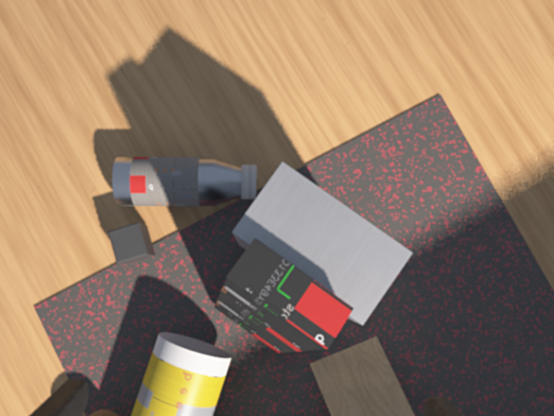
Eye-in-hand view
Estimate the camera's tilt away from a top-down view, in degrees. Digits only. 8
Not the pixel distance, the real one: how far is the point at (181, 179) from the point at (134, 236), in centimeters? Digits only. 6.4
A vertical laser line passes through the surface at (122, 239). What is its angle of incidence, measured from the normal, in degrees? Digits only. 0
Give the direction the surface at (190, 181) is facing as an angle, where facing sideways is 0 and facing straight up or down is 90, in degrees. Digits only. 81
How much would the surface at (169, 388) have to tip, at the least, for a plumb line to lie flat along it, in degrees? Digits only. 78
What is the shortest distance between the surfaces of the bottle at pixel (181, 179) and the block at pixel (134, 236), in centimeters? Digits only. 1.6
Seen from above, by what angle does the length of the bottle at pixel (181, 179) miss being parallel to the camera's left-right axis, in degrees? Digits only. 0
